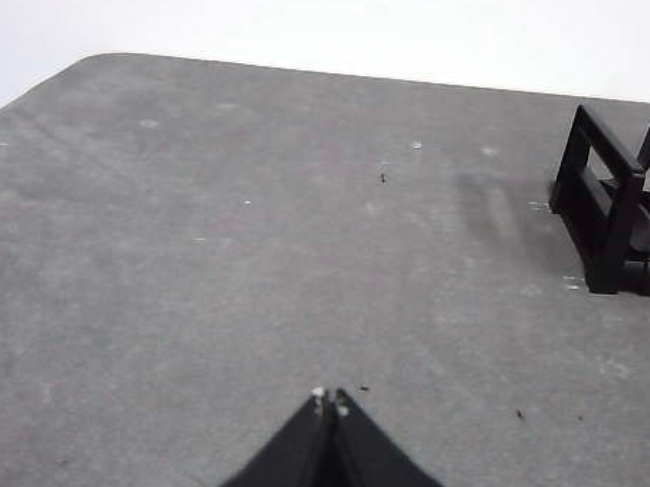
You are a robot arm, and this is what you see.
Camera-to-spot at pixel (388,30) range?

719 millimeters

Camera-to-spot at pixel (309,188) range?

482 millimeters

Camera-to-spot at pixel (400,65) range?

735 millimeters

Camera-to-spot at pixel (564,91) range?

740 millimeters

